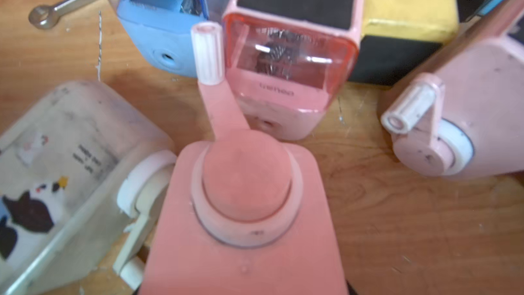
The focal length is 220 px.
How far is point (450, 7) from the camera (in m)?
0.10
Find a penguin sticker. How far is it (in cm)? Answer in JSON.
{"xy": [16, 222], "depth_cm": 9.1}
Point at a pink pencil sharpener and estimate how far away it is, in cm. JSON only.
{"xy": [295, 7], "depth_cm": 8.5}
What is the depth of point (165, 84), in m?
0.17
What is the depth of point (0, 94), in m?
0.17
